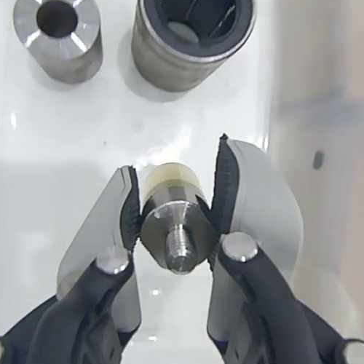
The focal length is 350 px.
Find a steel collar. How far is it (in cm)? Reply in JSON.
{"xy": [57, 29], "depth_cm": 16.7}
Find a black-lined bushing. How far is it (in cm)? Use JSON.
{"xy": [194, 18], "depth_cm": 19.1}
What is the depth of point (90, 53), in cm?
16.8
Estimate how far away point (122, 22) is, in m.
0.211
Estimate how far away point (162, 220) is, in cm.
11.2
